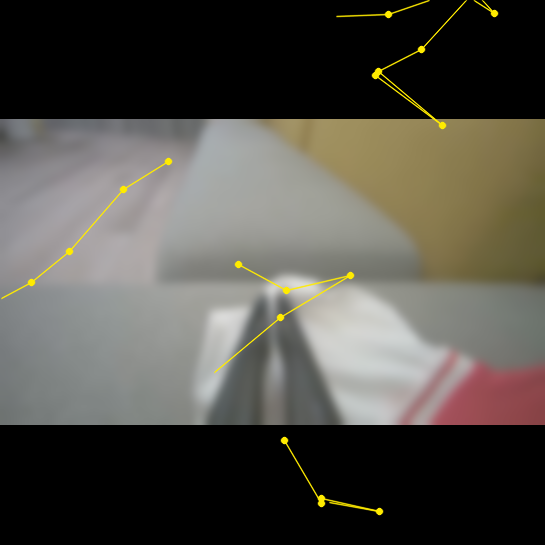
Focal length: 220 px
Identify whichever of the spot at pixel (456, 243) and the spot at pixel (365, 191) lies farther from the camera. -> the spot at pixel (365, 191)
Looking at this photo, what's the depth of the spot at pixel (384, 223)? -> approx. 20.1 inches
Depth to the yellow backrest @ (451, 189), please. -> approx. 18.0 inches
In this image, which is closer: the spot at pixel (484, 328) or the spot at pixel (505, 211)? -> the spot at pixel (484, 328)
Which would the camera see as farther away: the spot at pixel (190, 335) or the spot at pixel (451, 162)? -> the spot at pixel (451, 162)
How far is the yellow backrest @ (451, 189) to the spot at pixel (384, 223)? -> approx. 5.7 inches
